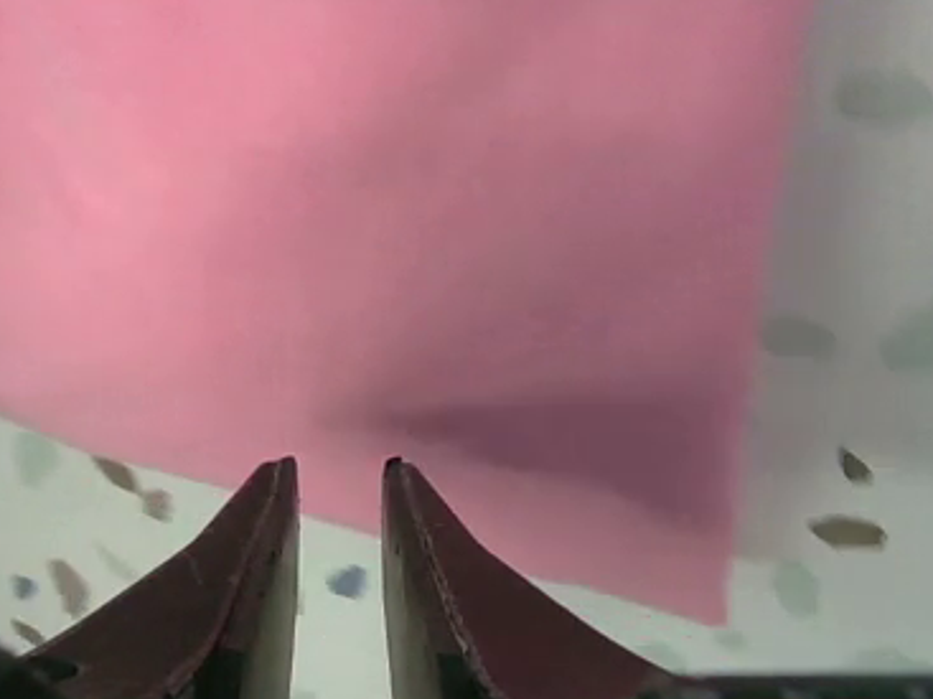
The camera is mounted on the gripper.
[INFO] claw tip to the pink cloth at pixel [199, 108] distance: 7 centimetres.
